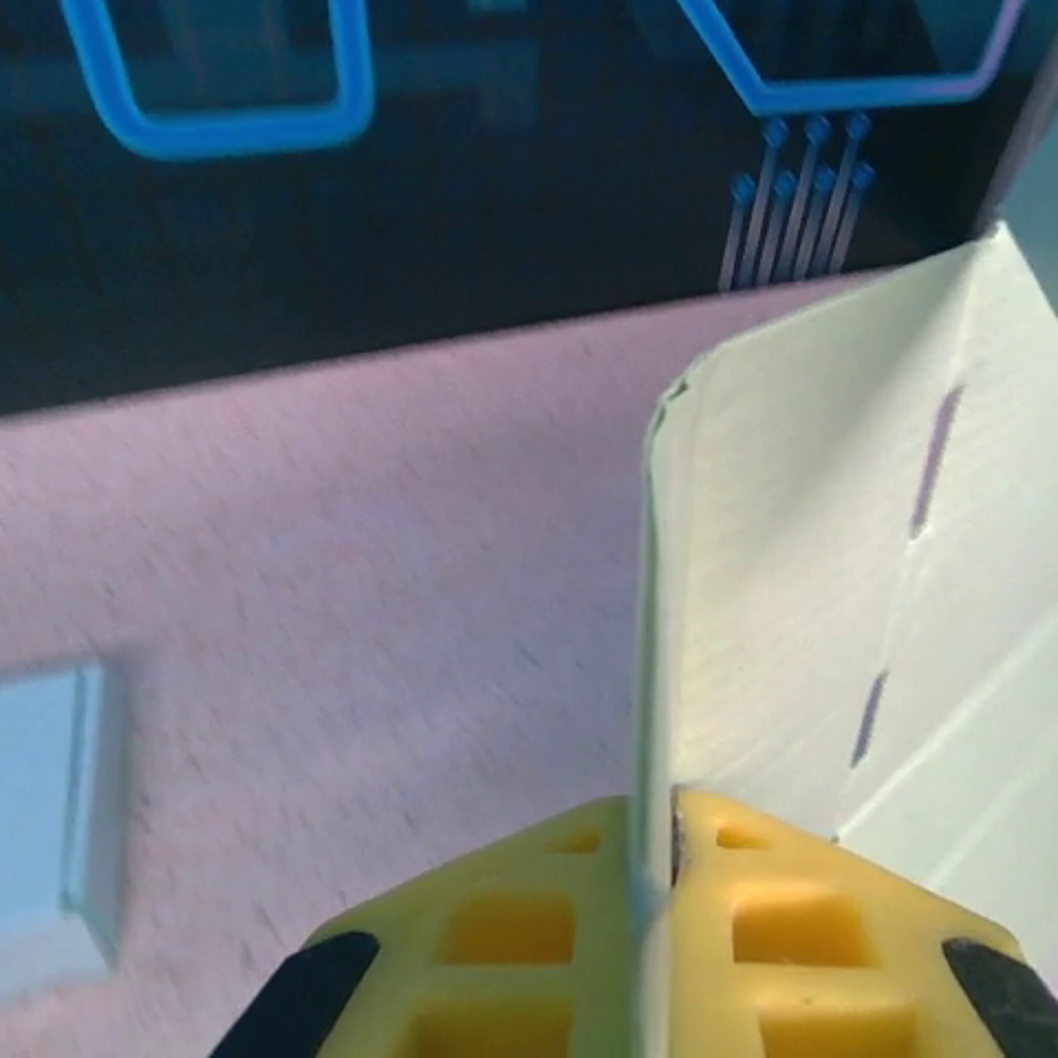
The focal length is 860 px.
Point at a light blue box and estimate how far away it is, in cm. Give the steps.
Pixel: (18, 827)
Edge pixels: (34, 673), (34, 990)
Size in pixels = 990 - 673 = 317 px
Actual size: about 11.3 cm
Distance from the camera = focal length * actual size / size in pixels = 860 * 11.3 / 317 = 30.7 cm
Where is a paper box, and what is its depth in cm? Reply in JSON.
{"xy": [911, 574], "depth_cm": 12.0}
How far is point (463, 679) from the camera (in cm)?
40.7
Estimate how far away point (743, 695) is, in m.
0.10
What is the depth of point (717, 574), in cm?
8.7
